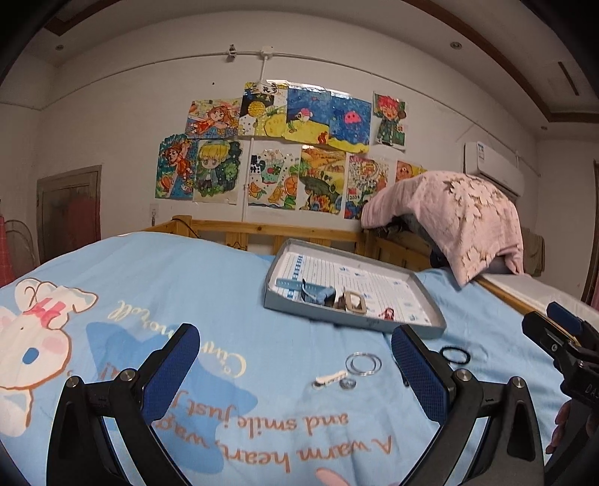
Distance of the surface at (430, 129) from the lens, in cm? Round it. ~118cm
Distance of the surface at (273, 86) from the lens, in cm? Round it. ~102cm
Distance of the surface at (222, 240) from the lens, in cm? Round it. ~120cm
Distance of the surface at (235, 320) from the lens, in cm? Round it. ~33cm
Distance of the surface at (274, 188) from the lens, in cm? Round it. ~119cm
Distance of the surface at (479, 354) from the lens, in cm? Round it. ~26cm
